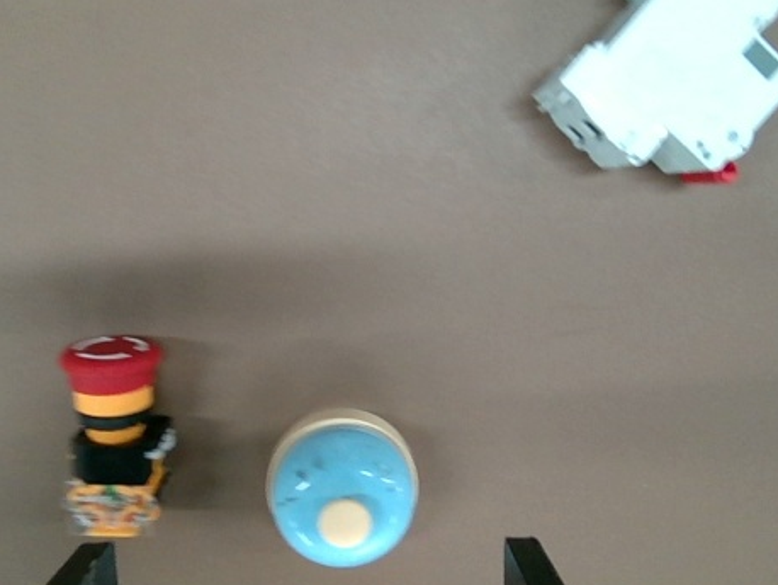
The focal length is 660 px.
1. The red-capped push button at (114, 434): how far in front of the fingers, along the direction the hand points? Roughly is fine. Reply in plain English.
Approximately 9 cm.
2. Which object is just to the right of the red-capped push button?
The round object with a blue top and cream rim is next to it on the right.
3. Give the horizontal offset in the image from the fingertips to the red-capped push button at (114, 434). Roughly is fine. Reply in plain English.
Approximately 8 cm left.
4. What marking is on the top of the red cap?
White curved arrows
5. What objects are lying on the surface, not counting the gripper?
Red-capped push button, round blue-topped object, white device with a red part
